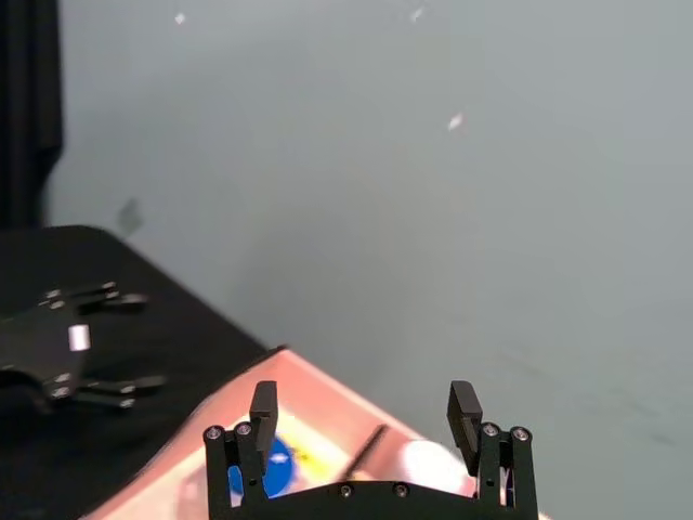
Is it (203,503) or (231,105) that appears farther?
(231,105)

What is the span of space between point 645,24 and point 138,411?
1.877 feet

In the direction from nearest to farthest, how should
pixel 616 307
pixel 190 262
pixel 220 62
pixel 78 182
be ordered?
pixel 616 307 → pixel 220 62 → pixel 190 262 → pixel 78 182

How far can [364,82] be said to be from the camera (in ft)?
1.542

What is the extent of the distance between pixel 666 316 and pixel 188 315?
0.556 m

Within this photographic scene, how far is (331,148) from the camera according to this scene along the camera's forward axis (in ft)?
1.654

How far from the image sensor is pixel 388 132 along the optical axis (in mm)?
465

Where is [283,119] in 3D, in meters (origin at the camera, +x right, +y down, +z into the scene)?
(-0.076, -0.176, 0.533)

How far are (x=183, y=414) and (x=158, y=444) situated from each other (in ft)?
0.150

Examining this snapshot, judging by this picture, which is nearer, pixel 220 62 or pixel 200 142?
pixel 220 62

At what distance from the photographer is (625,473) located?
0.397m

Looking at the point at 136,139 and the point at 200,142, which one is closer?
the point at 200,142

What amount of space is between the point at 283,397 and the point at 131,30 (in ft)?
2.008

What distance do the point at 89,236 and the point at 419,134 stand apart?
591 mm

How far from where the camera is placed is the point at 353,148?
490mm

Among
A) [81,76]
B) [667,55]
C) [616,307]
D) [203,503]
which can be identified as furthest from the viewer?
[81,76]

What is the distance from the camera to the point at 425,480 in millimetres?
217

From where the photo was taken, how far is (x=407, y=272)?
479 millimetres

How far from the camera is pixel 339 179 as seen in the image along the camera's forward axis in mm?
505

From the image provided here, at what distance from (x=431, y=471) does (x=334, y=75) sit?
42.2cm

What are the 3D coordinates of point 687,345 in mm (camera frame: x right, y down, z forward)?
(289, 72, 356)

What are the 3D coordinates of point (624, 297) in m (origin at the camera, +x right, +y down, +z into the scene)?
(0.248, 0.033, 0.373)

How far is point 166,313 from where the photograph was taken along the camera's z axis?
0.596m
